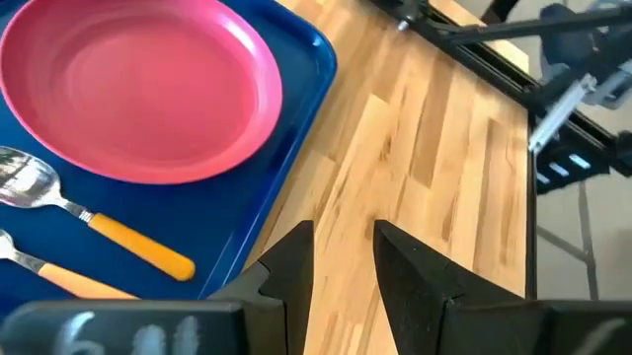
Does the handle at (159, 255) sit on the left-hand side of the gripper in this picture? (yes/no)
Yes.

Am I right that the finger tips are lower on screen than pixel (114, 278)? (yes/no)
No.

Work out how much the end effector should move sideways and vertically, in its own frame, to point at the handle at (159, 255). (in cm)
15.2 centimeters to the left; 10.5 centimeters down.

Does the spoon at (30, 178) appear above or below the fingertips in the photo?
Above.

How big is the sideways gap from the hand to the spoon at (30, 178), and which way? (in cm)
24.9 centimeters to the left.

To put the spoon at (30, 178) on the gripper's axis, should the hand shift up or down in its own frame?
Down.

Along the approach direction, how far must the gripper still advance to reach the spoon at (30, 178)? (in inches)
5.9 inches.

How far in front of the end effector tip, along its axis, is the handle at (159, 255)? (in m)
0.147 meters.

